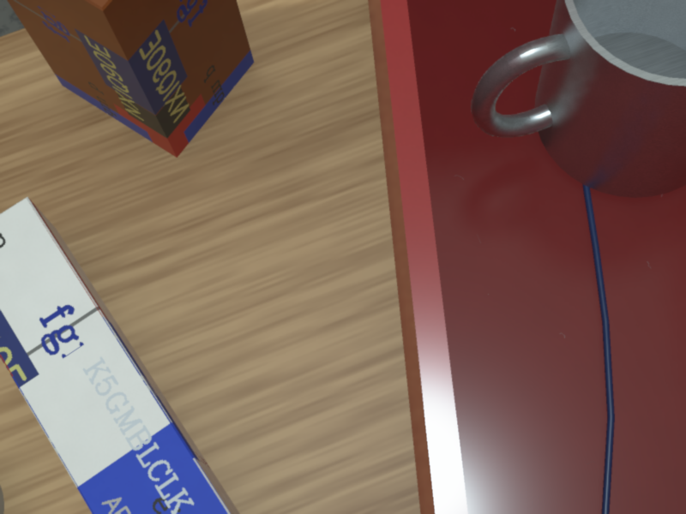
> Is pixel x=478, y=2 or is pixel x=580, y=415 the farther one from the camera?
pixel x=478, y=2
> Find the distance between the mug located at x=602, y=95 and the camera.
15.3 in
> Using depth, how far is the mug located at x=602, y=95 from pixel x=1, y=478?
11.7 in
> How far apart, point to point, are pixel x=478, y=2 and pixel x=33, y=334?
10.4 in
